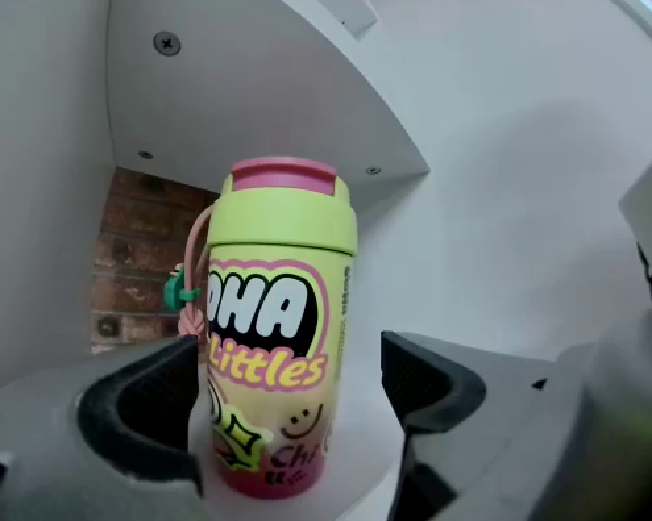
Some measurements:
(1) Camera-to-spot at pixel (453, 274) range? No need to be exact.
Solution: Approximately 17 cm.
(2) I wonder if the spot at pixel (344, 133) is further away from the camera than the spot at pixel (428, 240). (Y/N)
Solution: N.
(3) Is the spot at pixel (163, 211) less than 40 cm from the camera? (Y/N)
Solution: Y.
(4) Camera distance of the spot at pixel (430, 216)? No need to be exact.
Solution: Approximately 18 cm.
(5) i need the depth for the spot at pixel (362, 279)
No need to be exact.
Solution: Approximately 23 cm.
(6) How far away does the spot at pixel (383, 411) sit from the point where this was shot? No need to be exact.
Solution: Approximately 19 cm.
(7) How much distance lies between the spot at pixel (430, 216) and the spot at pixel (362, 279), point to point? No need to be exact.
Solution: Approximately 10 cm.
